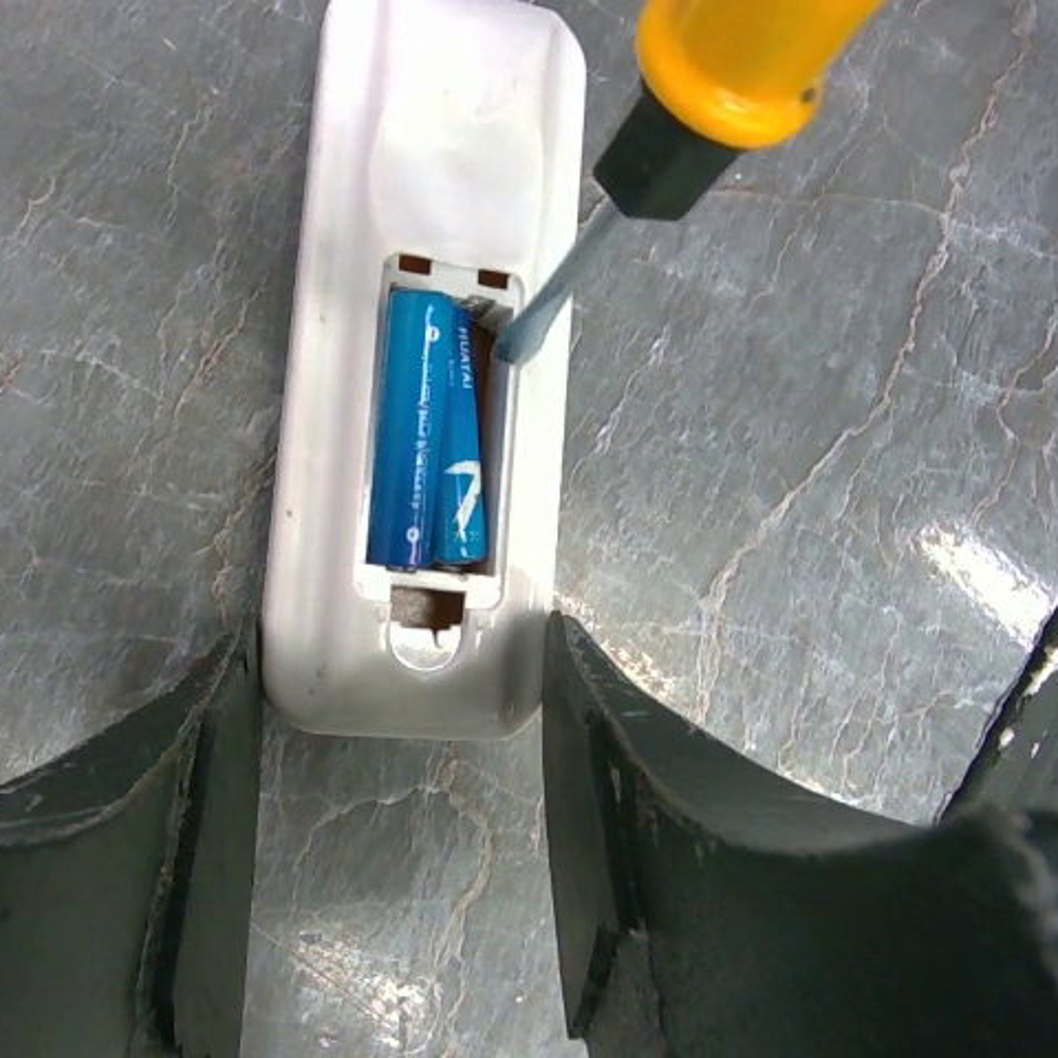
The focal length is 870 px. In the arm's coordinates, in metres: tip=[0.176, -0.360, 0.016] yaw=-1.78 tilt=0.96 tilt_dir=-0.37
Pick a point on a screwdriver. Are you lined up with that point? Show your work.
Screwdriver: pixel (732, 67)
Spot straight below the gripper: (407, 644)
Offset right in the picture ≈ 0.013 m
Offset up in the picture ≈ 0.055 m
Picture right, in the arm's axes = (cos(yaw), sin(yaw)) = (cos(-1.78), sin(-1.78)) = (-0.208, -0.978)
Picture up, in the arm's axes = (-sin(yaw), cos(yaw)) = (0.978, -0.208)
Move = offset right × picture right + offset up × picture up = 0.013 × (-0.208, -0.978) + 0.055 × (0.978, -0.208) = (0.051, -0.024) m
Goal = tip + move = (0.176, -0.360) + (0.051, -0.024) = (0.227, -0.384) m
Length of the move = √(0.051² + (-0.024)²) = 0.056 m
Lined up (within 0.02 m)? 0.056 ≥ 0.02, so no
